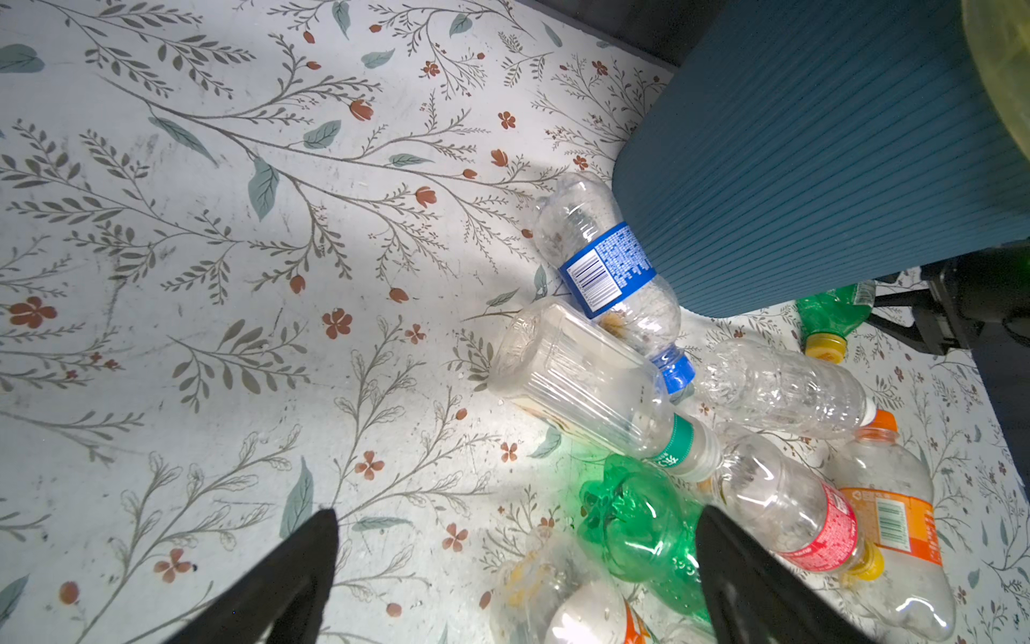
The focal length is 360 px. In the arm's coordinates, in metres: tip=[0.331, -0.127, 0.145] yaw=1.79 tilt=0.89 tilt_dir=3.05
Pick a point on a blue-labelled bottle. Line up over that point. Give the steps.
Blue-labelled bottle: pixel (585, 238)
Where the gripper would land: (430, 497)
Error right in the picture ≈ 0.080 m
Error up in the picture ≈ 0.147 m
Picture right, in the arm's axes = (cos(yaw), sin(yaw)) = (cos(1.79), sin(1.79)) = (-0.217, 0.976)
Picture up, in the arm's axes = (-sin(yaw), cos(yaw)) = (-0.976, -0.217)
Move = error right · picture right + error up · picture up = 0.080 · (-0.217, 0.976) + 0.147 · (-0.976, -0.217) = (-0.161, 0.046) m
Target = tip + move = (0.331, -0.127) + (-0.161, 0.046) = (0.170, -0.081) m
Length of the move = √((-0.161)² + 0.046²) = 0.167 m
Already lined up (within 0.02 m)? 0.167 ≥ 0.02, so no
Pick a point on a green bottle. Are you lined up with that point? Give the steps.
Green bottle: pixel (638, 526)
Where the gripper would land: (430, 497)
Error right in the picture ≈ 0.102 m
Error up in the picture ≈ -0.014 m
Picture right, in the arm's axes = (cos(yaw), sin(yaw)) = (cos(1.79), sin(1.79)) = (-0.217, 0.976)
Picture up, in the arm's axes = (-sin(yaw), cos(yaw)) = (-0.976, -0.217)
Move = error right · picture right + error up · picture up = 0.102 · (-0.217, 0.976) + (-0.014) · (-0.976, -0.217) = (-0.008, 0.103) m
Target = tip + move = (0.331, -0.127) + (-0.008, 0.103) = (0.323, -0.024) m
Length of the move = √((-0.008)² + 0.103²) = 0.103 m
Lined up (within 0.02 m)? 0.103 ≥ 0.02, so no
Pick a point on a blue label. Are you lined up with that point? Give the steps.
Blue label: pixel (609, 269)
Where the gripper would land: (430, 497)
Error right in the picture ≈ 0.096 m
Error up in the picture ≈ 0.128 m
Picture right, in the arm's axes = (cos(yaw), sin(yaw)) = (cos(1.79), sin(1.79)) = (-0.217, 0.976)
Picture up, in the arm's axes = (-sin(yaw), cos(yaw)) = (-0.976, -0.217)
Move = error right · picture right + error up · picture up = 0.096 · (-0.217, 0.976) + 0.128 · (-0.976, -0.217) = (-0.146, 0.066) m
Target = tip + move = (0.331, -0.127) + (-0.146, 0.066) = (0.185, -0.061) m
Length of the move = √((-0.146)² + 0.066²) = 0.160 m
Lined up (within 0.02 m)? 0.160 ≥ 0.02, so no
